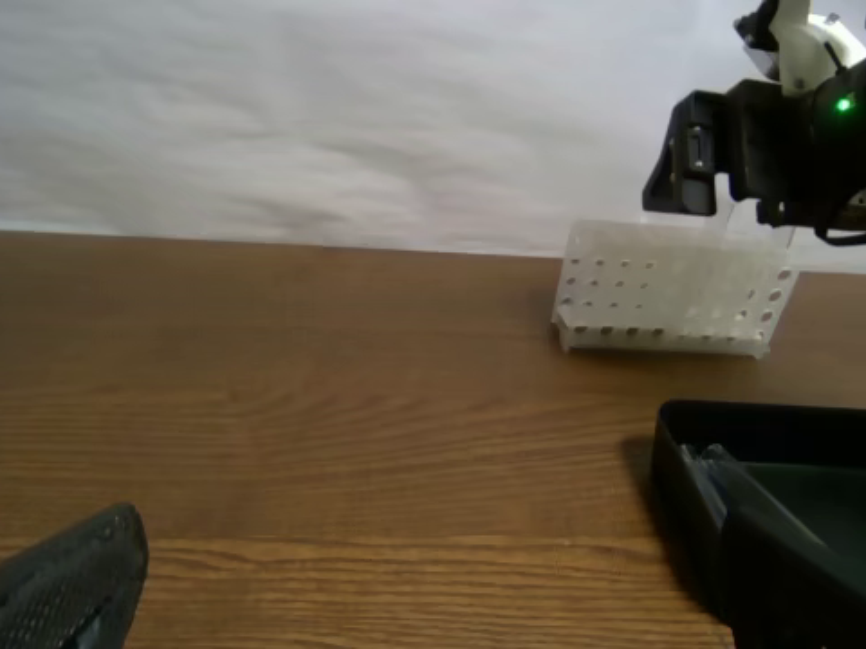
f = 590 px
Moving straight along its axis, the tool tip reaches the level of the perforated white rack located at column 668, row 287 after 37.2 centimeters.
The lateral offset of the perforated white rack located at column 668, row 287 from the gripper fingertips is 17.0 centimeters right.
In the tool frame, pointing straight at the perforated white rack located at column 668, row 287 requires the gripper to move down.
